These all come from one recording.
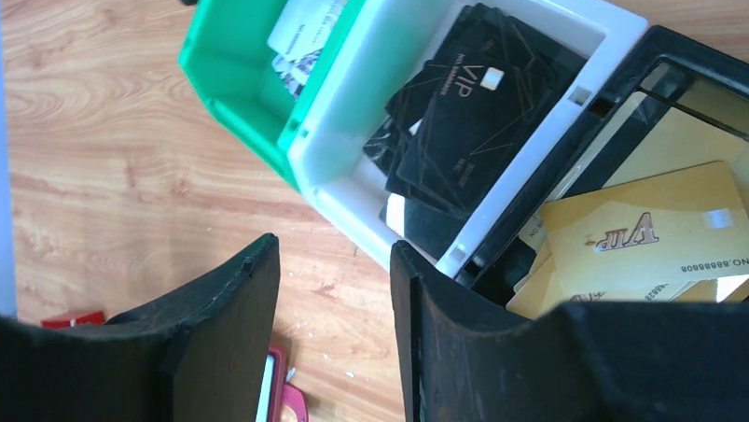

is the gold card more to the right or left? right
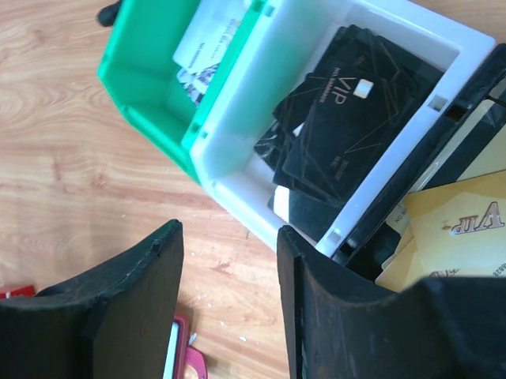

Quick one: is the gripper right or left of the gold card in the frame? left
